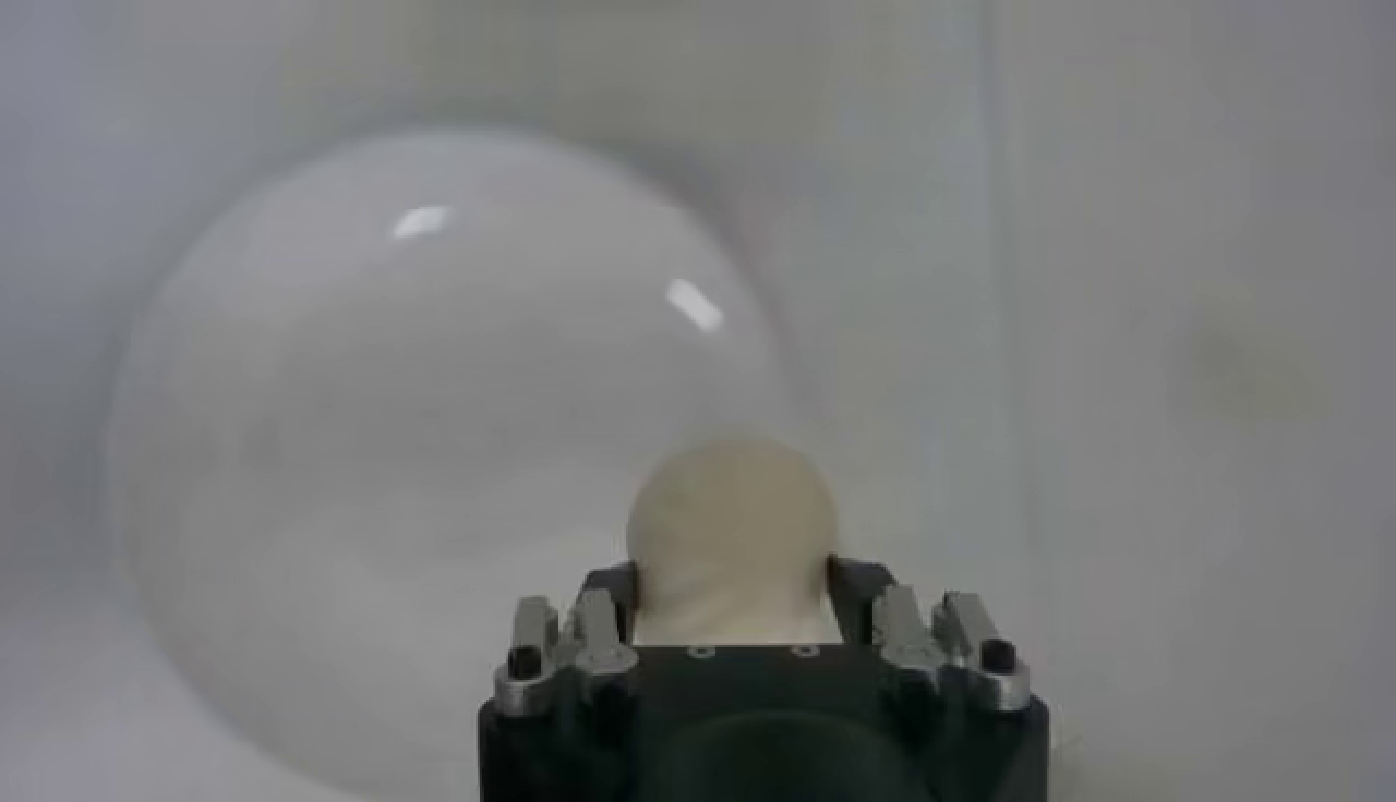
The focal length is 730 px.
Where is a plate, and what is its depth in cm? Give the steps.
Location: (328, 480)
Opposite edges: (189, 679), (646, 184)
Size in pixels = √((646 - 189)² + (679 - 184)²) = 674 px
Real size ≈ 32.7 cm
Depth = focal length × real size / size in pixels = 730 × 32.7 / 674 = 35.4 cm
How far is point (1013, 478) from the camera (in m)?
0.519
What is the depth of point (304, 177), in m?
0.341
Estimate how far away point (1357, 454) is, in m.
0.423
